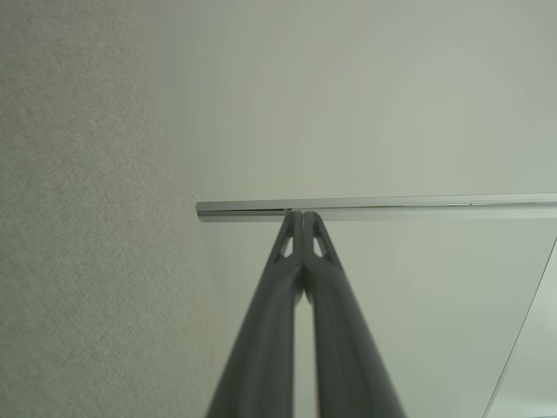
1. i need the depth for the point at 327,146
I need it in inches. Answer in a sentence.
The z-distance from the camera to the point at 327,146 is 23.9 inches.
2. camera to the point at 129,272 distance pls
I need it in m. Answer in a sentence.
In camera coordinates, the point at 129,272 has a depth of 0.251 metres.
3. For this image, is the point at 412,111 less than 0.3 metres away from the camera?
no
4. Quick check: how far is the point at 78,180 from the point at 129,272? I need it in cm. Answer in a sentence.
distance from the point at 78,180 to the point at 129,272 is roughly 8.8 centimetres
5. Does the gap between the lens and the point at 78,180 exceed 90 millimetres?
yes
